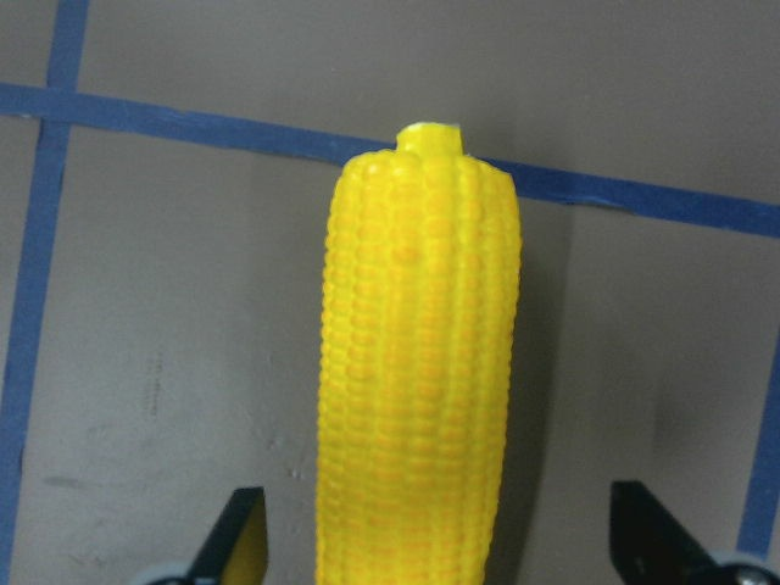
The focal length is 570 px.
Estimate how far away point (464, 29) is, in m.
0.168
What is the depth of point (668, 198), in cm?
16.8
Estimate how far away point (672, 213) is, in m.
0.168
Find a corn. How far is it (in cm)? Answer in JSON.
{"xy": [421, 285], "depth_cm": 12.5}
